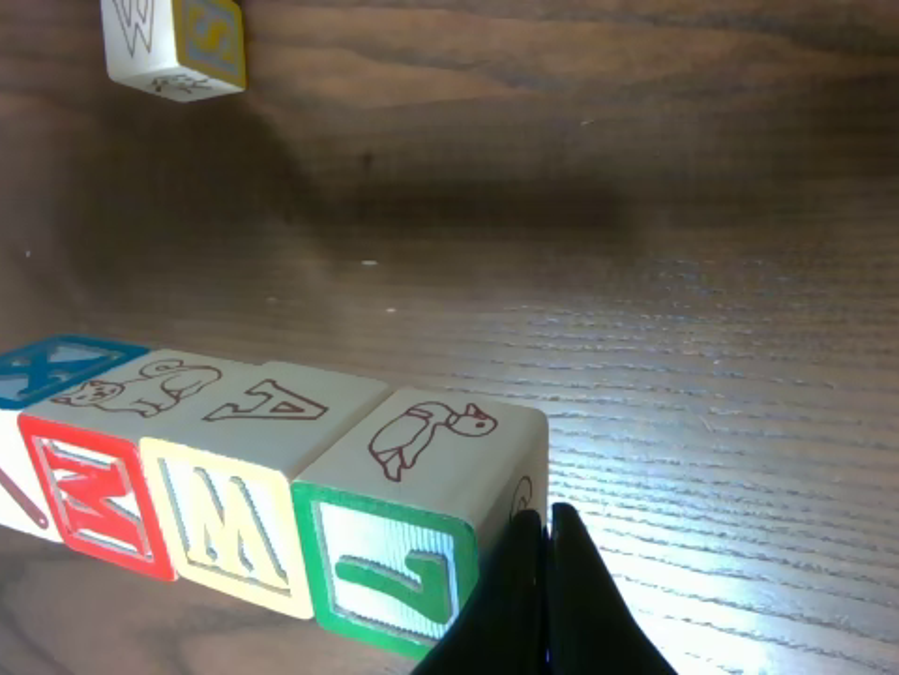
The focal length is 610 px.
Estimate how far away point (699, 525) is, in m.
0.18
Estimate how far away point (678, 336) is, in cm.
17.7
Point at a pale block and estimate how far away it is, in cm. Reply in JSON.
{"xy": [223, 460], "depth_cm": 9.2}
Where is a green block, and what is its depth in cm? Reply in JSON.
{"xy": [390, 552], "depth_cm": 8.5}
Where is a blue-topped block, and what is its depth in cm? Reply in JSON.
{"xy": [12, 381], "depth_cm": 11.9}
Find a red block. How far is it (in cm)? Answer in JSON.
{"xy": [87, 460], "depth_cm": 10.3}
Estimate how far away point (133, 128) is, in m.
0.24
